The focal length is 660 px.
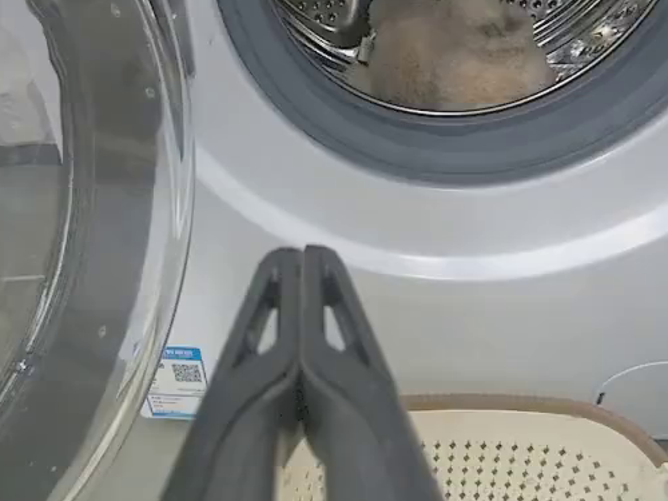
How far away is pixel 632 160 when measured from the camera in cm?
47.2

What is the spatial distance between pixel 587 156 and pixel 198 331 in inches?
14.04

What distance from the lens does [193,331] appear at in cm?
59.0

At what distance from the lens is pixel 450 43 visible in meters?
0.60

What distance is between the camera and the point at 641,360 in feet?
1.89

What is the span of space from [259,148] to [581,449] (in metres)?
0.36

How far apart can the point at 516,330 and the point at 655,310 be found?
4.35 inches

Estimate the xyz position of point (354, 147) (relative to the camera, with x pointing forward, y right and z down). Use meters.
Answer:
(0.485, 0.015, -0.076)

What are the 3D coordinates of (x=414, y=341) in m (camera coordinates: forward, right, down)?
(0.579, 0.070, 0.080)

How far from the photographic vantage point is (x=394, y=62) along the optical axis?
2.228 ft

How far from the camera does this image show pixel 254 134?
1.573ft

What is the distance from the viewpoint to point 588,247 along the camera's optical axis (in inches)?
20.11

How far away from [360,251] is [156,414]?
0.996ft

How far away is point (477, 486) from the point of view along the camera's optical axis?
590 millimetres

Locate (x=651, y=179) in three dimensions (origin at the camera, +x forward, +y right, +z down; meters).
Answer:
(0.479, 0.230, -0.051)

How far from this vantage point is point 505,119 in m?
0.51

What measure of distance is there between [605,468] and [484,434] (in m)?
0.10

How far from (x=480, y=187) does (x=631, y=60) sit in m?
0.14
